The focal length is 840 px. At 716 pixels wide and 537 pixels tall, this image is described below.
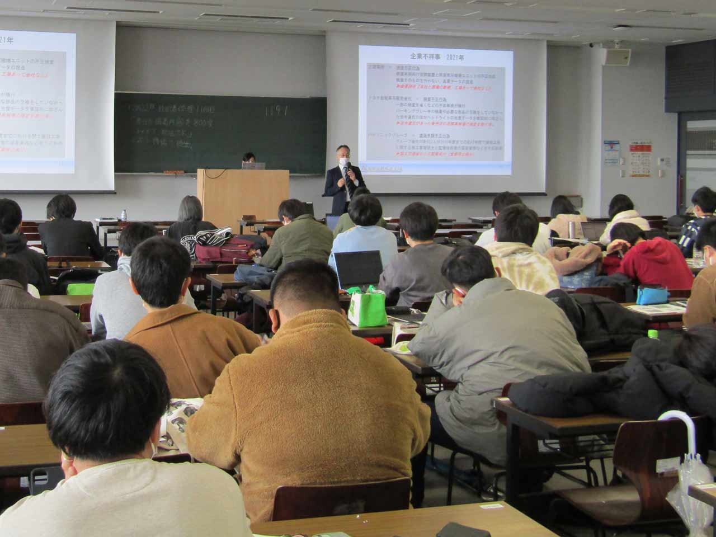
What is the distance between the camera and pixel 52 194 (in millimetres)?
10539

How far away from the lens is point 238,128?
36.7 feet

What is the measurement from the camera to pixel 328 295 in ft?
7.30

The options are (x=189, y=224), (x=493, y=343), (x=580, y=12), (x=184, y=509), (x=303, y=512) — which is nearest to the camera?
(x=184, y=509)

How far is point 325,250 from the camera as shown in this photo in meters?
6.18

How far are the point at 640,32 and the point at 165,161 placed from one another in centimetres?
660

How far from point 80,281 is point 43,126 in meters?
5.44

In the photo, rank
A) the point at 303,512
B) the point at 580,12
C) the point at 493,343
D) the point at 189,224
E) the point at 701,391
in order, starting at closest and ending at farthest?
1. the point at 303,512
2. the point at 701,391
3. the point at 493,343
4. the point at 189,224
5. the point at 580,12

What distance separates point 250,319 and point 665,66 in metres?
9.38

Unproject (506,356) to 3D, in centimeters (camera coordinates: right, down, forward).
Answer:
(55, 32, 309)

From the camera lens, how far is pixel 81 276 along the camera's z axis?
17.9 feet

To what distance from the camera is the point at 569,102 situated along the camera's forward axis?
1271cm

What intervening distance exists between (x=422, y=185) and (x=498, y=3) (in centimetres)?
309

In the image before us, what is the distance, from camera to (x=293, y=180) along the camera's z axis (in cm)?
1159

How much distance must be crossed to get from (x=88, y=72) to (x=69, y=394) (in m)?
9.72

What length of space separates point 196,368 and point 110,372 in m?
1.29

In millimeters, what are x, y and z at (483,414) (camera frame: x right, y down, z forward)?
(470, 548, 3156)

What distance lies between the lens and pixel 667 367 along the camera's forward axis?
8.68ft

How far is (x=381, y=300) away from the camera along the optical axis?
157 inches

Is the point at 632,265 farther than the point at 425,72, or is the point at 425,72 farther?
the point at 425,72

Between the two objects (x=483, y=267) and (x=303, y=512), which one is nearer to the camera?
(x=303, y=512)

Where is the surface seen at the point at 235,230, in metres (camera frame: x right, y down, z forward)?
(-1.44, -0.45, 9.88)

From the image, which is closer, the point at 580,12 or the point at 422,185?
the point at 580,12
